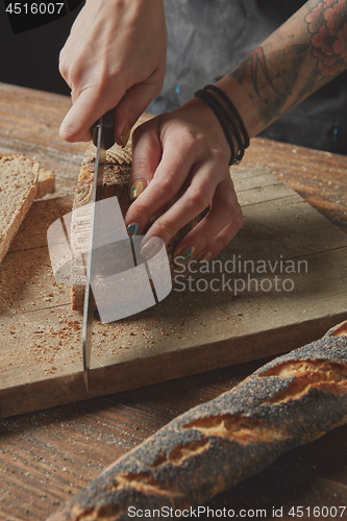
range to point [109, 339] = 44.0 centimetres
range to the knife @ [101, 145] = 46.0 centimetres
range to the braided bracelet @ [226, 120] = 51.9 centimetres
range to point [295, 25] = 55.4 centimetres
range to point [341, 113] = 68.8 centimetres
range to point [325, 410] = 39.0 centimetres
